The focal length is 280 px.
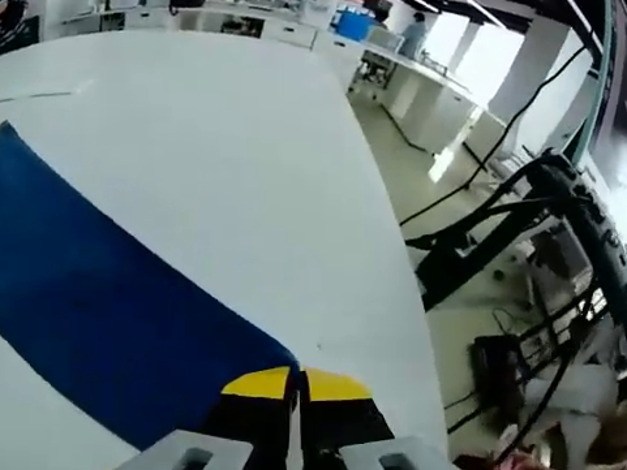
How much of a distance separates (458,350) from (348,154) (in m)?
1.275

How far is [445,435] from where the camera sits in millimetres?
130

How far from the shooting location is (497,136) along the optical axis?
2.295m

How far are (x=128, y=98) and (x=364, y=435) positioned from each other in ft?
1.404

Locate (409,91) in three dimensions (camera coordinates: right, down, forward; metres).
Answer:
(1.073, -1.550, 2.593)

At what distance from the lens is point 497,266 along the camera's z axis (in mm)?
1721

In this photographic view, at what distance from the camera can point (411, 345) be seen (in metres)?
0.163

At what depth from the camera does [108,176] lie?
0.596ft

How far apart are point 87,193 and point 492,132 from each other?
3170 mm

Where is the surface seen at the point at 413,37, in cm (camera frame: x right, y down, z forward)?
(138.7, -261.2, 280.1)

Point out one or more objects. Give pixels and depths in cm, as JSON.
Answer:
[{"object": "blue sleeve", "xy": [85, 280], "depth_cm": 11.6}]

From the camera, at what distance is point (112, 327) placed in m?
0.106

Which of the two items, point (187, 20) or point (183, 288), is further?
point (187, 20)

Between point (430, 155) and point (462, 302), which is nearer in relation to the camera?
point (462, 302)

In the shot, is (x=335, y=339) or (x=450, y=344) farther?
(x=450, y=344)

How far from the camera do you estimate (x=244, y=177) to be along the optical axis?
22.4 centimetres

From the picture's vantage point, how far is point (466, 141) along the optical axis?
3.273 meters

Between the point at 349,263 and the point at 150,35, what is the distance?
878 mm
